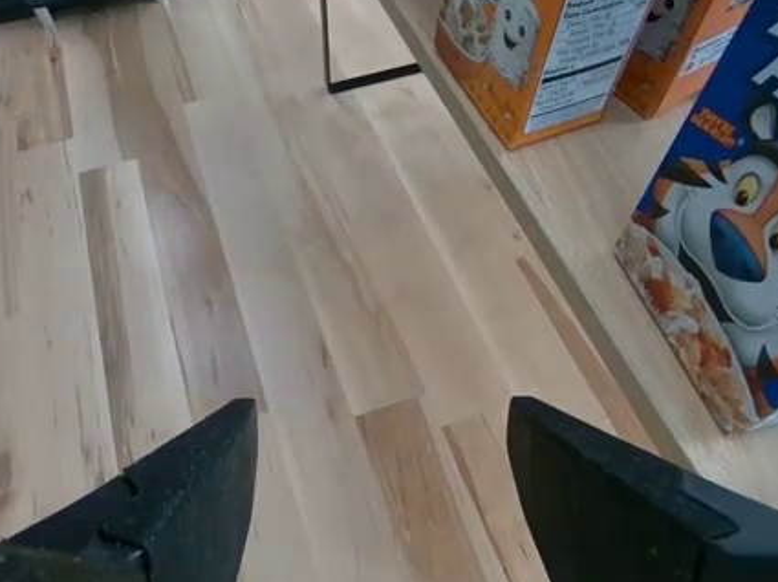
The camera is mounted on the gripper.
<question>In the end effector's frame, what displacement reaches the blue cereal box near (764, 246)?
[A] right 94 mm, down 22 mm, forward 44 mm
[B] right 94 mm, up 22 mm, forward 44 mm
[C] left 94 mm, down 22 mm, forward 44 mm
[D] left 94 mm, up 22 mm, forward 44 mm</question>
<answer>B</answer>
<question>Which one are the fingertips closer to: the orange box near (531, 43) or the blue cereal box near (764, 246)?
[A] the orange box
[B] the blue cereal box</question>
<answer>B</answer>
